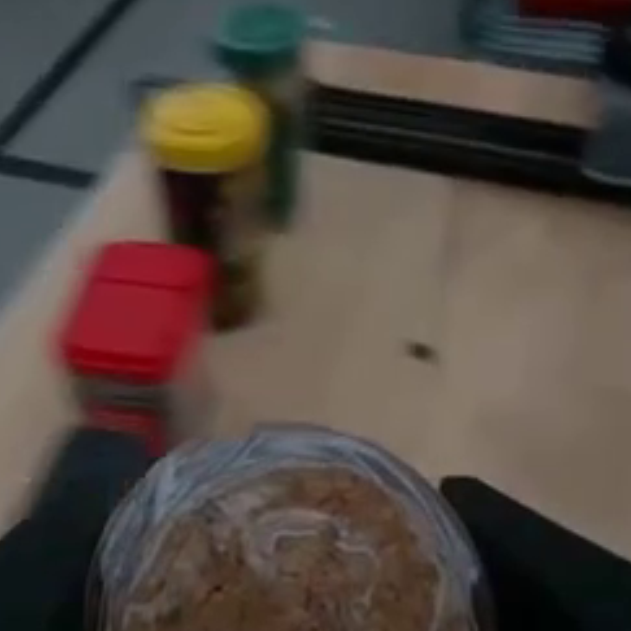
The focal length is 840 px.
Q1. What gripper opening do I need for the yellow cap? A rough figure will do.
A1. Roughly 48 mm

Q2. Quick one: the yellow cap or the small bowl, which is farther out from the camera?
A2. The yellow cap

